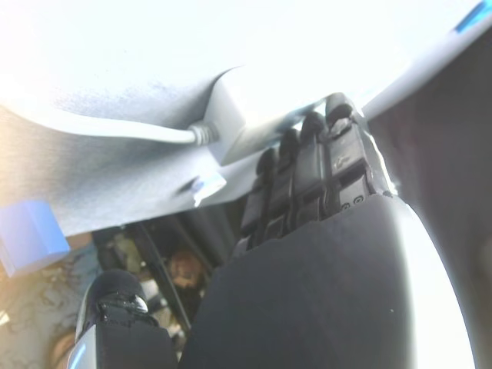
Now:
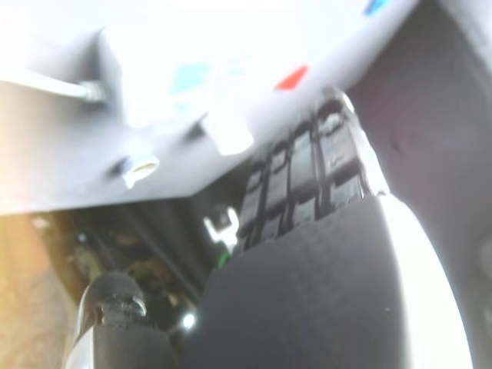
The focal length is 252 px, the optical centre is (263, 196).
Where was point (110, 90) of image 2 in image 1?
[217, 131]
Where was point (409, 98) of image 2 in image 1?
[476, 112]
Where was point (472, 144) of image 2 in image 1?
out of view
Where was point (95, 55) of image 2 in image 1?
[206, 98]
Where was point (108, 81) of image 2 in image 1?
[218, 122]
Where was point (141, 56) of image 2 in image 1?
[260, 106]
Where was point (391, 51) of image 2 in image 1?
[460, 60]
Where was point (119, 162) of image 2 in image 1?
[190, 182]
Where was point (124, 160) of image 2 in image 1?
[195, 179]
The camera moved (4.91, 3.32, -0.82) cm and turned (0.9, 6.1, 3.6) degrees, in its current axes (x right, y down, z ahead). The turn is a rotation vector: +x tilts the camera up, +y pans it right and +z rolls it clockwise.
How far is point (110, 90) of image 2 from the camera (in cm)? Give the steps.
Same point in image 1: (217, 131)
Lens distortion: small
With the camera's turn undone = (217, 131) rotated by (-0.9, -6.1, -3.6) degrees = (185, 137)
Parallax in x = 185 − 110 = 75 px
Pixels from centre = 185 − 263 = -78 px
Depth = (focal length × move right − pixels from centre × move ahead) ÷ parallax = (252 × 4.91 − (-78) × (-0.82)) ÷ 75 = (1237.32 − 63.96) ÷ 75 = 1173.36 ÷ 75 = 15.6 cm
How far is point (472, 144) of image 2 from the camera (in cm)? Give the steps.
Same point in image 1: out of view, so can't triangulate
Estimated depth ≈ 61.0 cm
